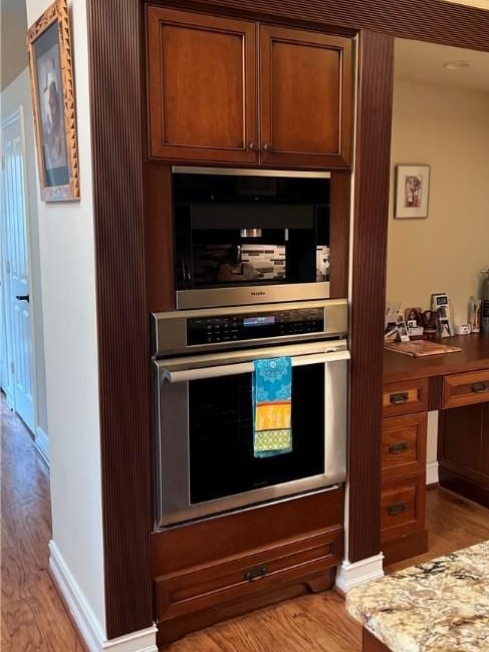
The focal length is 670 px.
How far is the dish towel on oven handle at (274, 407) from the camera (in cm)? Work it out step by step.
Endpoints: (271, 357), (271, 457)
Actual size ~ 35.2 cm
Size in the image = 457 - 357 = 100 px
Distance from the camera = focal length * actual size / size in the image = 670 * 35.2 / 100 = 235.8 cm
